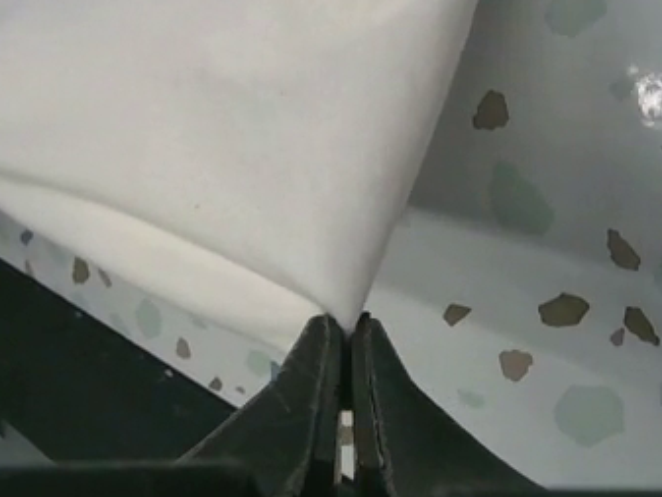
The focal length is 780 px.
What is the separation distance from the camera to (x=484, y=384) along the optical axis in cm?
21.0

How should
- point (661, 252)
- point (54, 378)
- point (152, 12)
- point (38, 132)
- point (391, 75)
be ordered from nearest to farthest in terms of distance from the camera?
point (391, 75), point (661, 252), point (152, 12), point (38, 132), point (54, 378)

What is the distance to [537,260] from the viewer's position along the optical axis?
18.6 cm

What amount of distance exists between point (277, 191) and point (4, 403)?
14.62 inches

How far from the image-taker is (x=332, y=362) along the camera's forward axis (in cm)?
11.4

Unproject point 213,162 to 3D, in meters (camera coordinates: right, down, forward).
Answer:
(-0.025, -0.018, 0.164)

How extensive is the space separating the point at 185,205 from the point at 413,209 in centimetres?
6.7

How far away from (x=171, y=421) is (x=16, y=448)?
7.50 inches

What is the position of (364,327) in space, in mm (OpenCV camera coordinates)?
(6, 13, 133)

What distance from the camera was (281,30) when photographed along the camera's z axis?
0.524ft

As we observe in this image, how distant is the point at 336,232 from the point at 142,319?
0.676 ft

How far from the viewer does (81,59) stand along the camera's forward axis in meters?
0.20

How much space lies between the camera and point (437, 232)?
205mm

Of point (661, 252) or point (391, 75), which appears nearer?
point (391, 75)

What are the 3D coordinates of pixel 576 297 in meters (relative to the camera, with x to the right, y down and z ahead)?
(0.058, 0.012, 0.182)

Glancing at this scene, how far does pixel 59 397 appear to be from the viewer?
402mm

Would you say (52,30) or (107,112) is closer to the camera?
(107,112)

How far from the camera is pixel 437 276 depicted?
0.21 meters

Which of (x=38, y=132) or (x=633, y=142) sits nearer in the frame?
(x=633, y=142)

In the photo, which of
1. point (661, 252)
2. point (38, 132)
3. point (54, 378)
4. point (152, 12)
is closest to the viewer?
point (661, 252)

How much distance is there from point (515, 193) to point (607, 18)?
4.6 centimetres

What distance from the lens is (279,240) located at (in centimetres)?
14.8

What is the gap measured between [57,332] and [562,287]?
27.4cm
